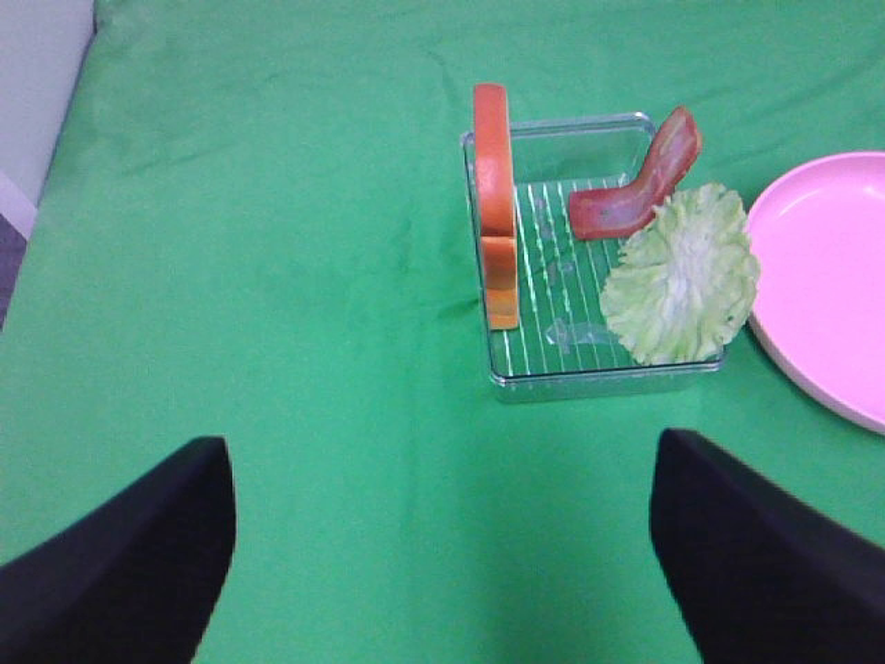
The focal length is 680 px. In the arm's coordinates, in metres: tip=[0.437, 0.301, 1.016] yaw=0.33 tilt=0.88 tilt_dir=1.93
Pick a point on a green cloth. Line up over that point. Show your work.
Green cloth: at (250, 269)
Going straight down, the gripper lands at: (442, 620)
Offset right in the picture ≈ -0.135 m
Offset up in the picture ≈ 0.223 m
Picture right, in the arm's axes = (cos(yaw), sin(yaw)) = (cos(0.33), sin(0.33)) = (0.946, 0.324)
Picture up, in the arm's axes = (-sin(yaw), cos(yaw)) = (-0.324, 0.946)
Move = offset right × picture right + offset up × picture up = -0.135 × (0.946, 0.324) + 0.223 × (-0.324, 0.946) = (-0.200, 0.167) m
Goal = tip + move = (0.437, 0.301) + (-0.200, 0.167) = (0.237, 0.468) m
Distance to move = √((-0.200)² + 0.167²) = 0.261 m
Lined up already (within 0.02 m)? 0.261 ≥ 0.02, so no
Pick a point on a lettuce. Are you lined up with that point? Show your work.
Lettuce: at (678, 298)
Going straight down, the gripper lands at: (442, 620)
Offset right in the picture ≈ 0.145 m
Offset up in the picture ≈ 0.179 m
Picture right, in the arm's axes = (cos(yaw), sin(yaw)) = (cos(0.33), sin(0.33)) = (0.946, 0.324)
Picture up, in the arm's axes = (-sin(yaw), cos(yaw)) = (-0.324, 0.946)
Move = offset right × picture right + offset up × picture up = 0.145 × (0.946, 0.324) + 0.179 × (-0.324, 0.946) = (0.079, 0.216) m
Goal = tip + move = (0.437, 0.301) + (0.079, 0.216) = (0.516, 0.517) m
Distance to move = √(0.079² + 0.216²) = 0.230 m
Lined up (within 0.02 m)? 0.230 ≥ 0.02, so no
